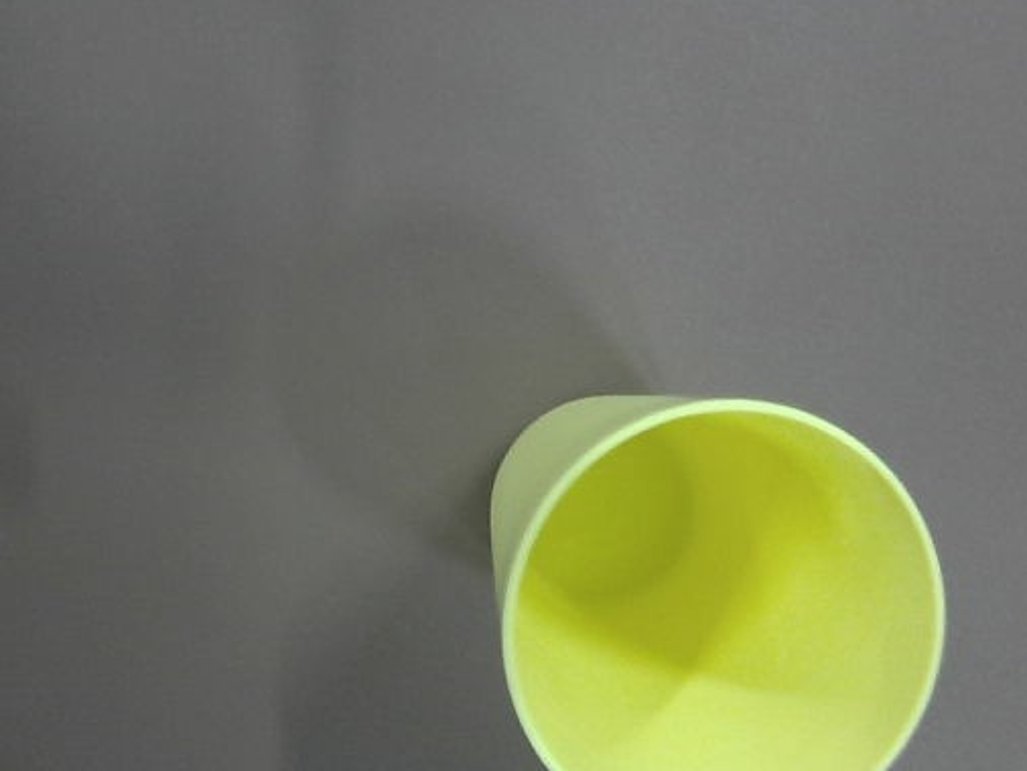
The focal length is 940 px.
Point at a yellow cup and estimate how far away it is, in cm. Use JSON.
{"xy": [717, 575], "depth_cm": 21.7}
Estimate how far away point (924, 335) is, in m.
0.239
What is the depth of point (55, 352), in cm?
22.3
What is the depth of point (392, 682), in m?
0.234
